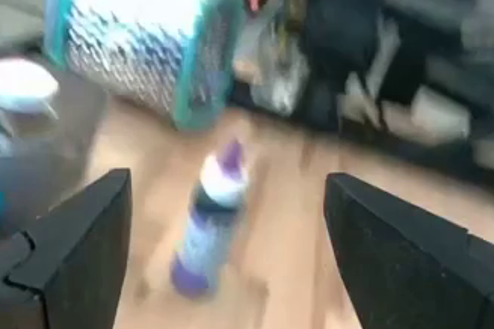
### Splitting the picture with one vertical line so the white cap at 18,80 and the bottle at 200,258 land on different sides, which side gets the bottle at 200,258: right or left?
right

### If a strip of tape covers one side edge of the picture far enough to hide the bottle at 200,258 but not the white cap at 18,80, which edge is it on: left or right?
right

